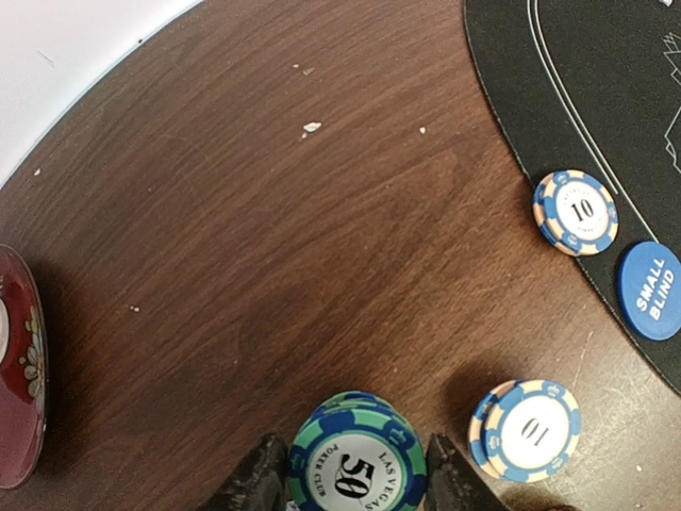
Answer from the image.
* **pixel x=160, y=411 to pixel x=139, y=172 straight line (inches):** 5.1
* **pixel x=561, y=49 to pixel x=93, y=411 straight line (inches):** 13.5
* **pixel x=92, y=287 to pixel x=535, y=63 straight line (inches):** 11.2
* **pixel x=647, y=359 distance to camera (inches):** 5.0
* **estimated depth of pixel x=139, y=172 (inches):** 6.9
